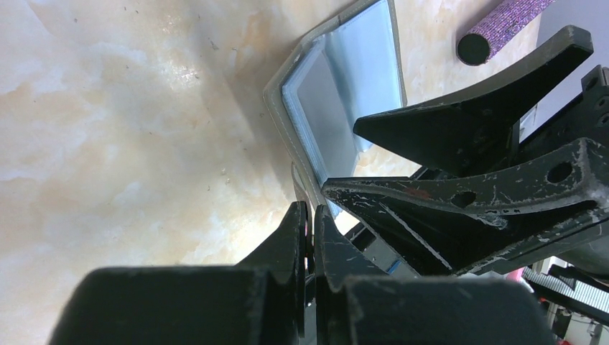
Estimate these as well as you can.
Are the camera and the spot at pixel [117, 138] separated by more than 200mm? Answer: No
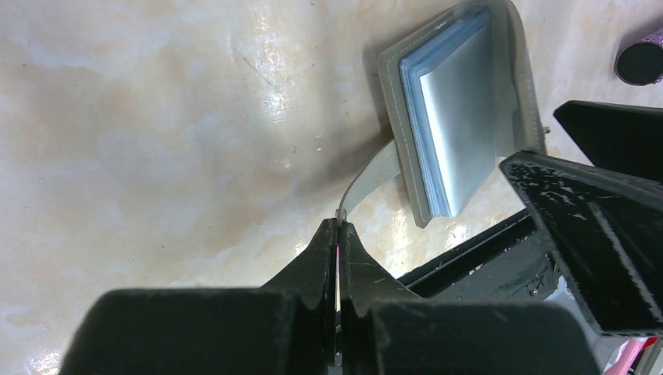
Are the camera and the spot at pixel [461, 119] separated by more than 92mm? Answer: Yes
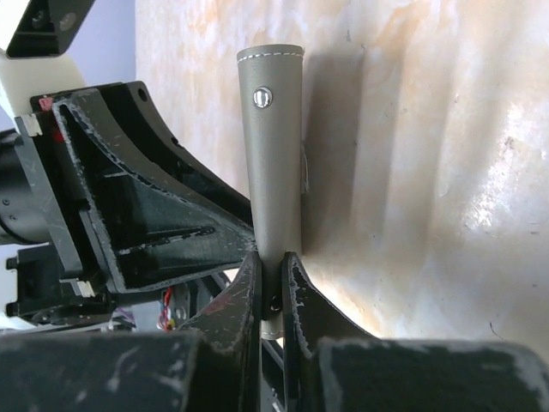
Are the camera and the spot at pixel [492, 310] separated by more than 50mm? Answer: Yes
